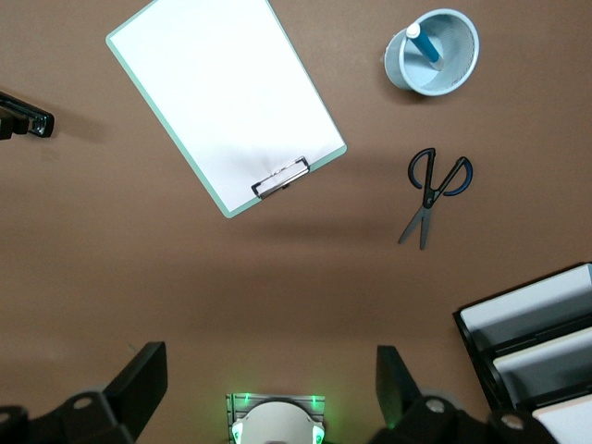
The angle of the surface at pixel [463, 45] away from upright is 2 degrees.
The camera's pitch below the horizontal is 71 degrees.
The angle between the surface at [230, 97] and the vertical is 90 degrees.
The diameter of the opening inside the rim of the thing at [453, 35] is 3.2 in.
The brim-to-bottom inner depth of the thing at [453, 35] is 3.7 in.
